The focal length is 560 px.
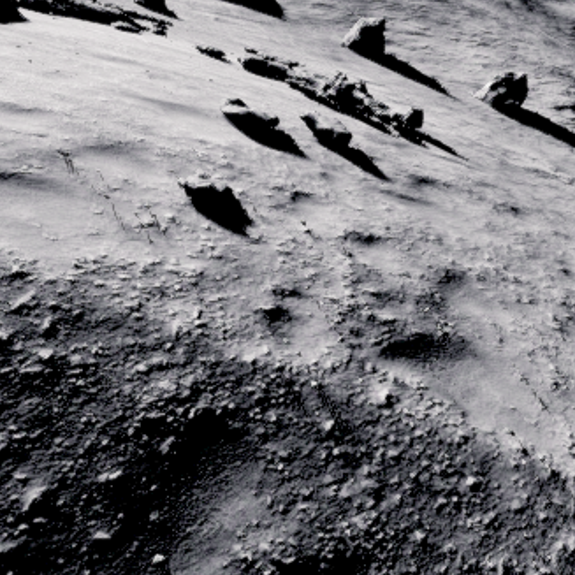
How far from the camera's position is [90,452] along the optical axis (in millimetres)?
3381

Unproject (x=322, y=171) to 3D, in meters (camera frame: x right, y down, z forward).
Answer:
(0.57, -1.78, 8.41)

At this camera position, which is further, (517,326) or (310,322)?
(517,326)

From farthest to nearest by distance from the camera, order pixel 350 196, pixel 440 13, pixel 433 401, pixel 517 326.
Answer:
pixel 440 13
pixel 350 196
pixel 517 326
pixel 433 401

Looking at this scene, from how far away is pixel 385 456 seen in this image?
3900 millimetres

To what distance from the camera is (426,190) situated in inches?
378

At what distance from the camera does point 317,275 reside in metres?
5.45

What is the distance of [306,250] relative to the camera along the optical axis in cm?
581

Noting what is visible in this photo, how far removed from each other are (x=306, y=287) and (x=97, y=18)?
15.2 metres

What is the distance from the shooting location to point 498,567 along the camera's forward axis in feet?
11.8

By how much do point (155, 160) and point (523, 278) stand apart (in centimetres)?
503

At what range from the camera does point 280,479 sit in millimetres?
3585

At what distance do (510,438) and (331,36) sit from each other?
33981 mm

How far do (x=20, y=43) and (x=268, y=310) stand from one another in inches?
297

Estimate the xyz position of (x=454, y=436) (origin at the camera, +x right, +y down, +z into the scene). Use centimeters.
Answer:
(127, 111, 417)

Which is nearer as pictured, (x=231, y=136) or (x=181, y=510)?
(x=181, y=510)

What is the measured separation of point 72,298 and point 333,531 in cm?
228

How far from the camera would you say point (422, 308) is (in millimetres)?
5669

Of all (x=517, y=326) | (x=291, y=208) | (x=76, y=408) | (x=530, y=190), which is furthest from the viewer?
(x=530, y=190)

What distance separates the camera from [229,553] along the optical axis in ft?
10.6

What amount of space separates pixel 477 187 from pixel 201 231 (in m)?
8.10

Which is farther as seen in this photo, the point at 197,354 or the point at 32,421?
the point at 197,354

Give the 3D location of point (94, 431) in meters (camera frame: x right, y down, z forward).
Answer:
(-1.09, 0.82, 3.46)
